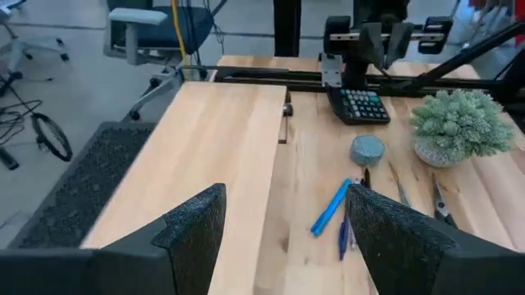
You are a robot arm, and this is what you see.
Prompt: What is the Euclidean distance from the gripper fingertips to the blue pen at (317, 226) (inches)? Round it. Spell it out.
Response: Fourteen inches

